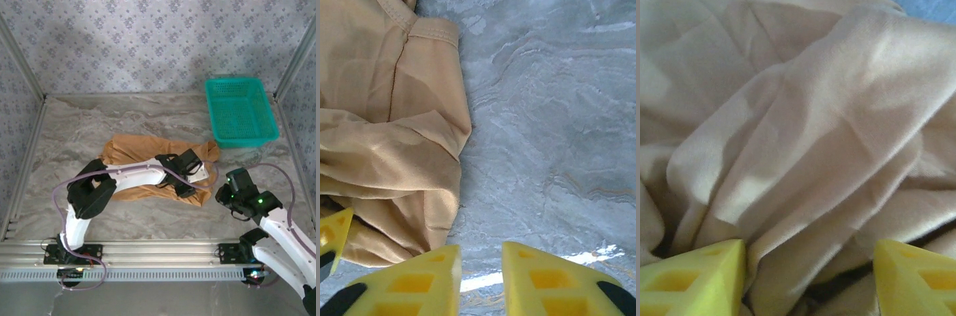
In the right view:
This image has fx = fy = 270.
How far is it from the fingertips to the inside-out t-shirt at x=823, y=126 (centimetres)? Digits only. 5
